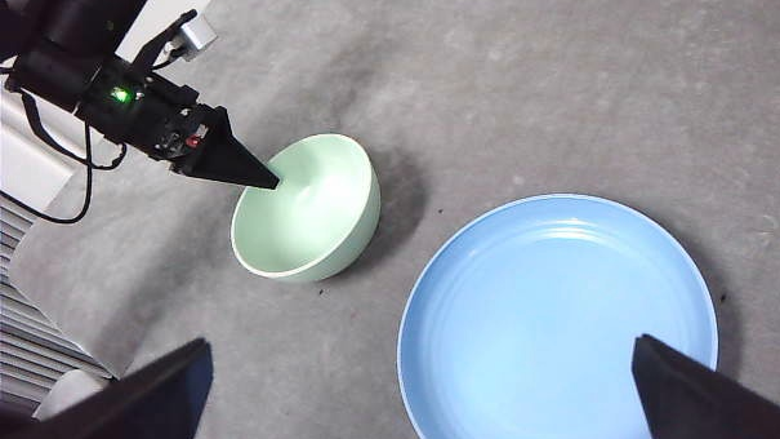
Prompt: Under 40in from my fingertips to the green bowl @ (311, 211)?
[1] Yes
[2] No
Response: 1

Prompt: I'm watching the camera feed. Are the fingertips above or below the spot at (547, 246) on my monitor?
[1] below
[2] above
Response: 1

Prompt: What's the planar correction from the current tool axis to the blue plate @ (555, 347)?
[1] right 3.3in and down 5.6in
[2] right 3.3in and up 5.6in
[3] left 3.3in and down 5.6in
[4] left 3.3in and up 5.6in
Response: 1

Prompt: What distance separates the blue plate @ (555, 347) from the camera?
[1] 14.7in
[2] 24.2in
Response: 1

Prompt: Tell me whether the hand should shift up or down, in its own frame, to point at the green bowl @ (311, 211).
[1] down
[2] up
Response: 1

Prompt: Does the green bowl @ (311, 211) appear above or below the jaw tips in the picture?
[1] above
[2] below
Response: 1

